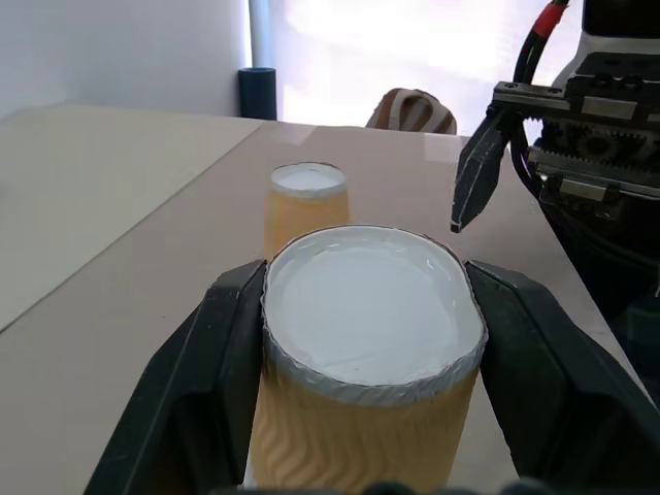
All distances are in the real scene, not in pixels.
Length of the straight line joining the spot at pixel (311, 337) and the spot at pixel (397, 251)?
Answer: 3.7 centimetres
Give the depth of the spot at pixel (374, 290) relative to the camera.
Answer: 9.4 centimetres
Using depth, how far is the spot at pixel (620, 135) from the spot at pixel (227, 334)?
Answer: 16.9 centimetres
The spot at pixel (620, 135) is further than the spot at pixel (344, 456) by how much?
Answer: 7.7 centimetres
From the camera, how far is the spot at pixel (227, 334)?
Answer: 6.8 centimetres
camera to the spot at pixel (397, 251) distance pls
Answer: 10.4 centimetres
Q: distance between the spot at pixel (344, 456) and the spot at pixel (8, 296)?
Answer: 31.3 centimetres
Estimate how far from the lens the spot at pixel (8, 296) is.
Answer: 28.8 centimetres
